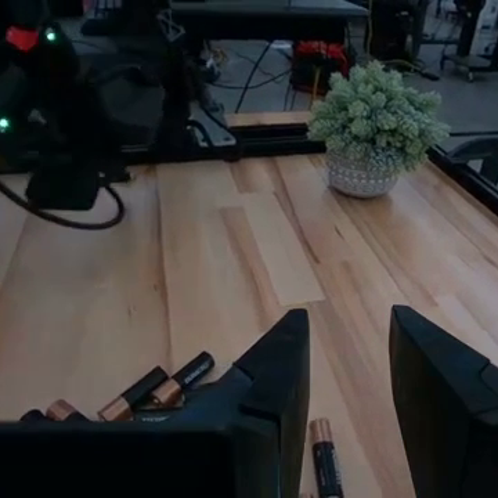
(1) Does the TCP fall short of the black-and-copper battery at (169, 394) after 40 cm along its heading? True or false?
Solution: False
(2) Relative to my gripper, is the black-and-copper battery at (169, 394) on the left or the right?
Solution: left
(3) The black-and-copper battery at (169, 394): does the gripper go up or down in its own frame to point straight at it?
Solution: Down
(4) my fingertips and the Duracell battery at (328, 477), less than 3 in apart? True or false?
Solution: False
